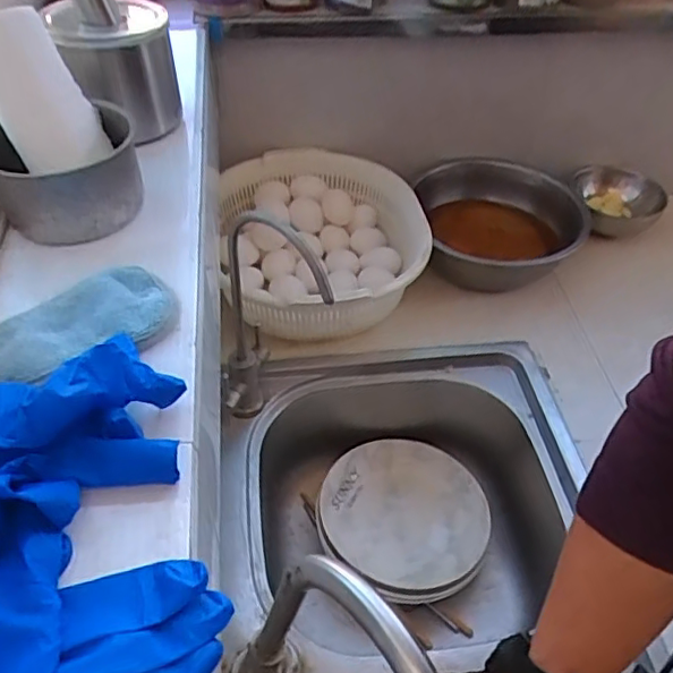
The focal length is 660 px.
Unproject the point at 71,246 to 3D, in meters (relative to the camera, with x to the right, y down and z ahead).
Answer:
(-0.186, -0.063, 0.461)

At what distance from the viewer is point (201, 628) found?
0.280m

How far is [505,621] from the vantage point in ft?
2.347

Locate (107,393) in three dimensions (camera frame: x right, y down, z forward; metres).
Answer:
(-0.112, 0.028, 0.322)

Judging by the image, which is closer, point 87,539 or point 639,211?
point 87,539

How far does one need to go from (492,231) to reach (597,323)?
19.8 cm

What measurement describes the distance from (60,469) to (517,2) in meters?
0.771

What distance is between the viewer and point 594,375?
0.944m

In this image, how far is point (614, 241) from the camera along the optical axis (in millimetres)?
925

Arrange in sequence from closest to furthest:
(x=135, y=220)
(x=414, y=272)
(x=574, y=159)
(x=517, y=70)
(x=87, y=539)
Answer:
(x=87, y=539) → (x=135, y=220) → (x=414, y=272) → (x=517, y=70) → (x=574, y=159)

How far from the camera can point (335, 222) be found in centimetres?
89.6

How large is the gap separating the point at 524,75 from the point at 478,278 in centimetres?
27.8

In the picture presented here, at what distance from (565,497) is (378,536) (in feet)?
0.715

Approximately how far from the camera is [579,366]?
3.082ft

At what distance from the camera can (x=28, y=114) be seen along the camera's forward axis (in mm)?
469

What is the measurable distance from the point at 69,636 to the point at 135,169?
311 millimetres

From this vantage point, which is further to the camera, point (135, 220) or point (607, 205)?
point (607, 205)

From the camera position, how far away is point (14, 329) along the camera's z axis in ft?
1.300

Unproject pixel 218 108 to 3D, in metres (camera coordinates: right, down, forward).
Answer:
(-0.153, -0.295, 0.849)

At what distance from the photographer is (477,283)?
85.1 centimetres

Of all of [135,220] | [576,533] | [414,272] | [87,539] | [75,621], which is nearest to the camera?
[75,621]

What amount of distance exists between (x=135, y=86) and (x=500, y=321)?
542 millimetres

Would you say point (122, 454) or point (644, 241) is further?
point (644, 241)
